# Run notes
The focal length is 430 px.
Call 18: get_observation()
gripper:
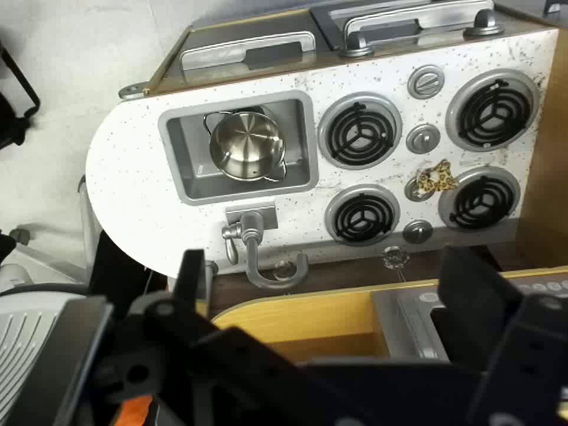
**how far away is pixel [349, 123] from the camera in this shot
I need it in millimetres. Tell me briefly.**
The depth is 710 millimetres.

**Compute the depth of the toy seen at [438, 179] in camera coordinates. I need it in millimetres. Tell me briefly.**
Approximately 777 millimetres.

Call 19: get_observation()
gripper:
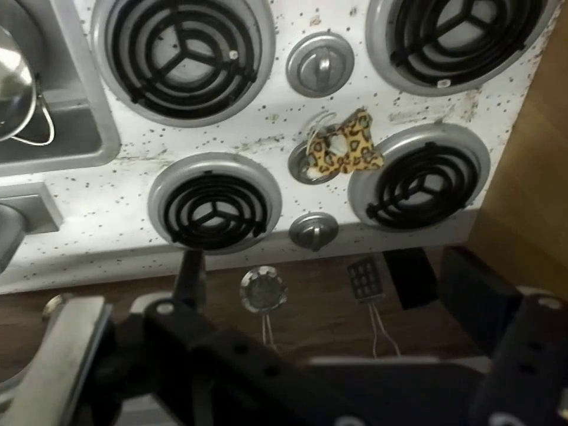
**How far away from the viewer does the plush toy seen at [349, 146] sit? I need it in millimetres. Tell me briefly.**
Around 393 millimetres.

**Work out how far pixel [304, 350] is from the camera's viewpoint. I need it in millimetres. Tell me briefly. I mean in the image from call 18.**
Maybe 650 millimetres.

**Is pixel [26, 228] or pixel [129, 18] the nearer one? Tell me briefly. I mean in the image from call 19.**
Pixel [129, 18] is closest.

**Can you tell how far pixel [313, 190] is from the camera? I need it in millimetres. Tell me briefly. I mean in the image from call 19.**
Looks like 442 millimetres.

